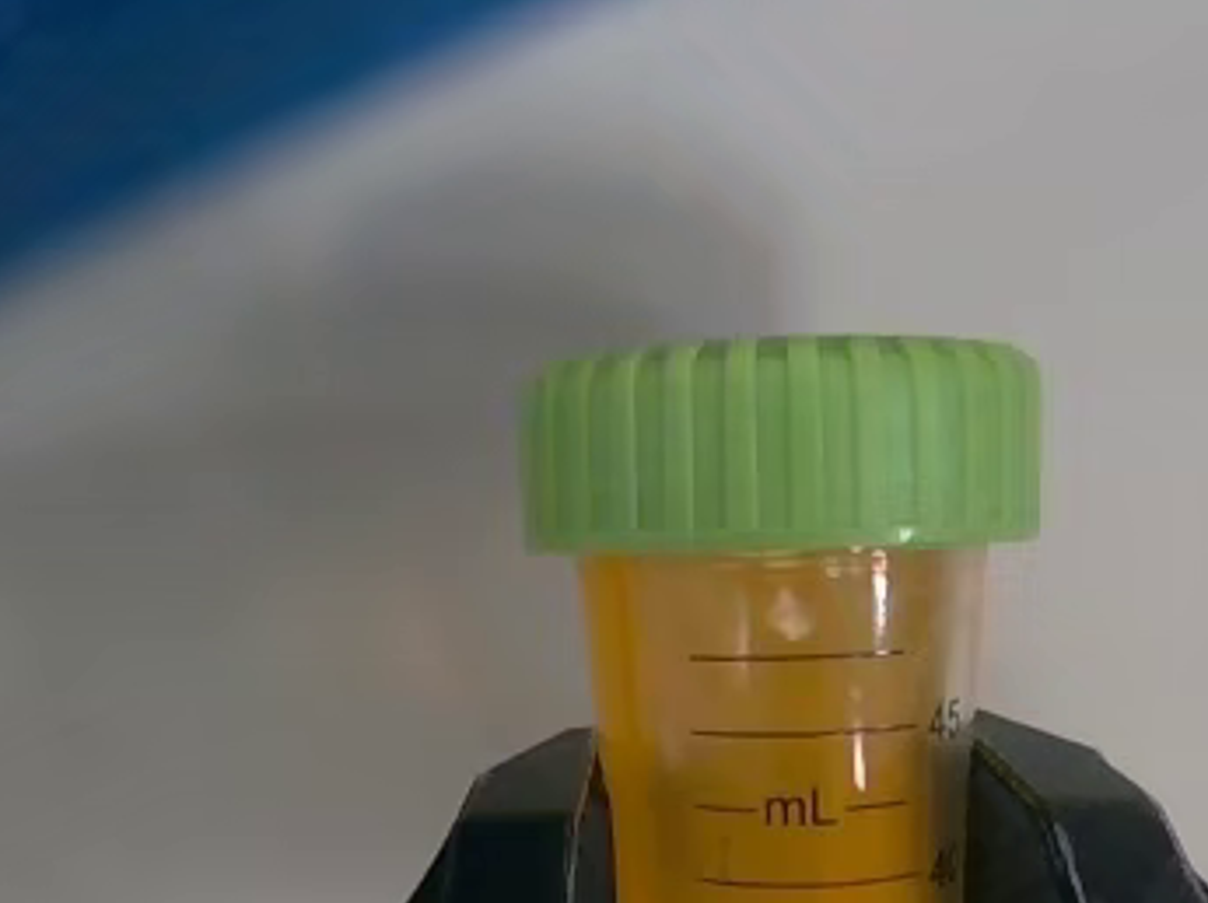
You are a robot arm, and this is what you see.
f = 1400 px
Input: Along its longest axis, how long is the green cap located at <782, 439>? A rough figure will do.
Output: 33 mm
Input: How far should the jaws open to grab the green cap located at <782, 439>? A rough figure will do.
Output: 12 mm
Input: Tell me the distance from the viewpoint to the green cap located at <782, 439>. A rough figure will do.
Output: 79 mm
